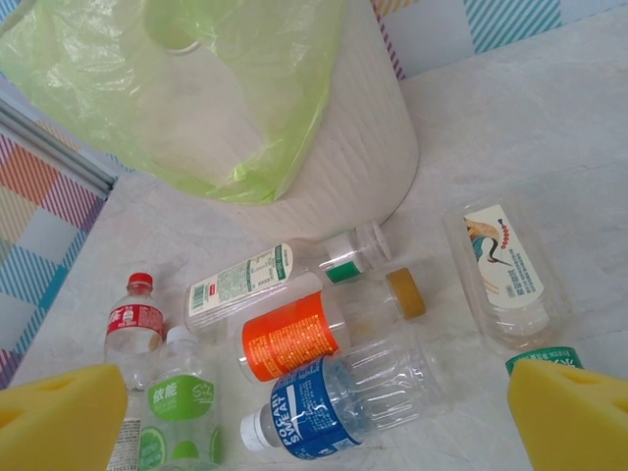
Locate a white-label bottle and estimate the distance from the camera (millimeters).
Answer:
[244,284], 356 millimeters

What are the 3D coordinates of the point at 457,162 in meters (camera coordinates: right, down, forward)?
(0.148, -0.074, 0.384)

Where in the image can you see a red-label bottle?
(135,329)

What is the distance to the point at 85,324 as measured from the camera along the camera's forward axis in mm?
585

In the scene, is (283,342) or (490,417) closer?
(490,417)

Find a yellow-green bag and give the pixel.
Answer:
[244,87]

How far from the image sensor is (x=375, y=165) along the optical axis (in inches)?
13.31

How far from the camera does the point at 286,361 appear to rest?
30.9cm

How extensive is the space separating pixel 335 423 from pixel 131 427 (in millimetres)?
217

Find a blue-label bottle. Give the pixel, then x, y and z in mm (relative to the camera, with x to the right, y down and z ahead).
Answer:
(334,402), at (17, 113, 262)

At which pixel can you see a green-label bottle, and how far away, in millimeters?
(181, 412), 334 millimeters

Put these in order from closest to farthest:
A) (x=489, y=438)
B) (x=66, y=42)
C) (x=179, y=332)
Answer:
(x=66, y=42) → (x=489, y=438) → (x=179, y=332)

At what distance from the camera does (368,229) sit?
1.114 ft

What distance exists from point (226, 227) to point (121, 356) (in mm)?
202

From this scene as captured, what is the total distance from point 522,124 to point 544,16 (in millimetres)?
144

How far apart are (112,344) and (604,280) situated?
0.463 m

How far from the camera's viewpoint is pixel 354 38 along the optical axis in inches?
10.52

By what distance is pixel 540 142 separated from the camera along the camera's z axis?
0.348m

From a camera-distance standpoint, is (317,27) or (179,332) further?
(179,332)

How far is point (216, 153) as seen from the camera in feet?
0.882

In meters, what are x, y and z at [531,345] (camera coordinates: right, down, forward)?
(0.156, 0.077, 0.269)

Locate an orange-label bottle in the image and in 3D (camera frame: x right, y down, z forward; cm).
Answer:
[294, 339], at (-1.2, 8.1, 30.6)

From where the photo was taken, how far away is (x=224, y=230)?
0.525m
